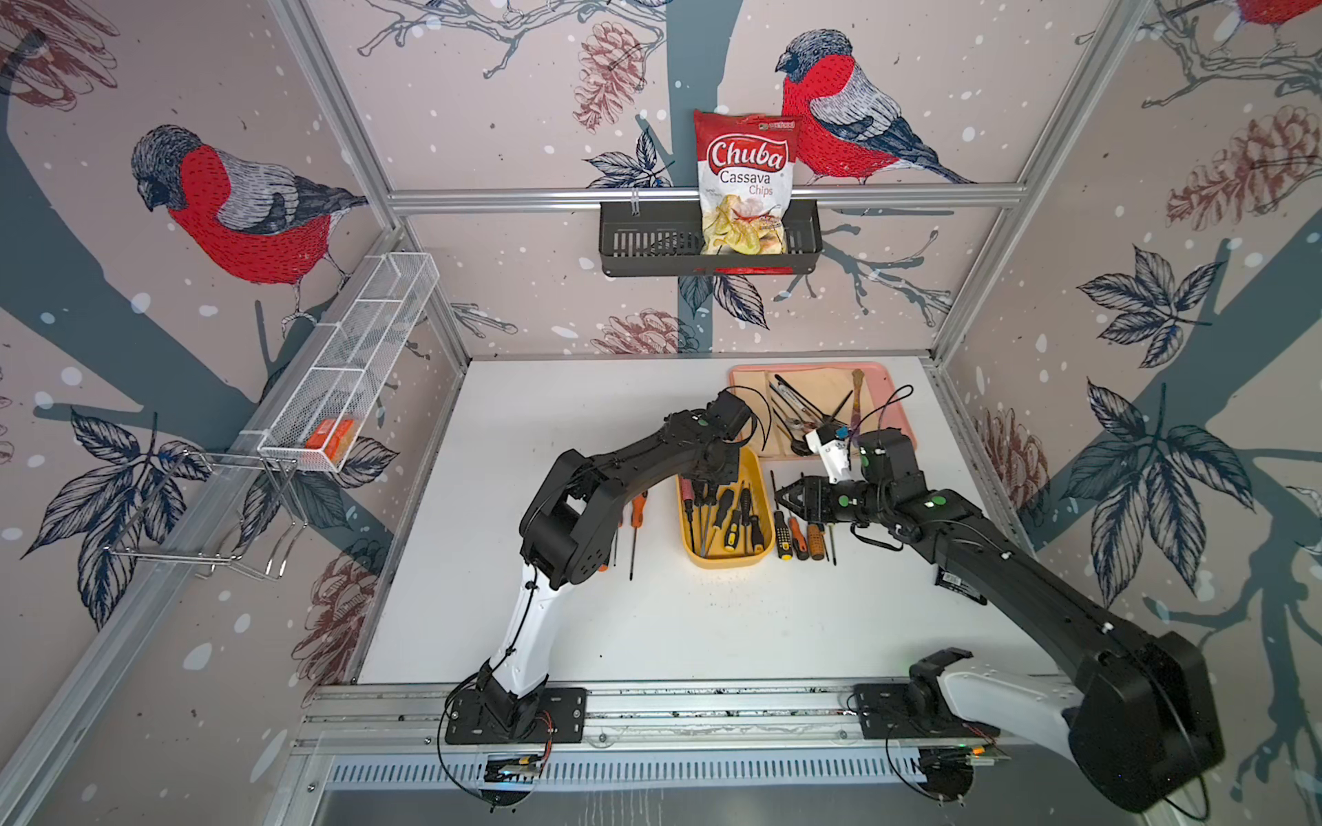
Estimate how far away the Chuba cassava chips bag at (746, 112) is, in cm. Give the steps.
Opposite edges: (694, 110), (798, 115)
Physical size ≈ 17.5 cm
Size in the image = √((798 - 694)² + (115 - 110)²) = 104 px
Focal length ≈ 500 px
Depth = focal length × physical size / size in the image = 500 × 17.5 / 104 = 84.1 cm
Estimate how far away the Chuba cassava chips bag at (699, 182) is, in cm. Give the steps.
Opposite edges: (694, 110), (704, 255)
Physical size ≈ 23.8 cm
Size in the image = √((704 - 694)² + (255 - 110)²) = 145 px
Depth = focal length × physical size / size in the image = 500 × 23.8 / 145 = 82.1 cm
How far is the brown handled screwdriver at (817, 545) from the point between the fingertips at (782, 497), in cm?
15.8
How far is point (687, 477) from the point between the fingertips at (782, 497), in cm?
17.1
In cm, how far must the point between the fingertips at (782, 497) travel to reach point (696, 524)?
19.9
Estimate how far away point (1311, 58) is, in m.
0.533
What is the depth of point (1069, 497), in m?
0.879
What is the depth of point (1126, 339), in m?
0.760
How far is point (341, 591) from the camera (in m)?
0.836
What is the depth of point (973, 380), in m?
1.153
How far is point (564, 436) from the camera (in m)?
1.090
